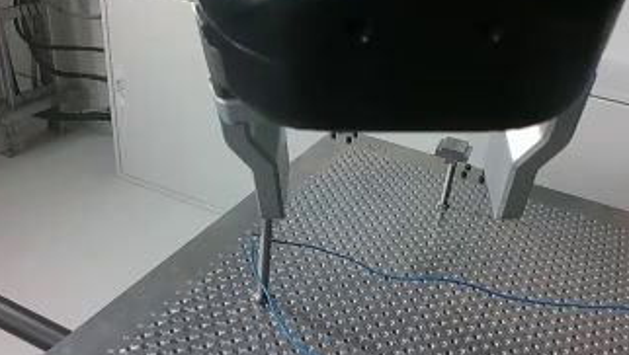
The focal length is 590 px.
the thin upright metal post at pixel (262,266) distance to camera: 64 cm
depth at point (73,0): 214 cm
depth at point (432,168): 98 cm
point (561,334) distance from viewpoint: 66 cm
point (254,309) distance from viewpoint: 65 cm
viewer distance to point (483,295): 71 cm
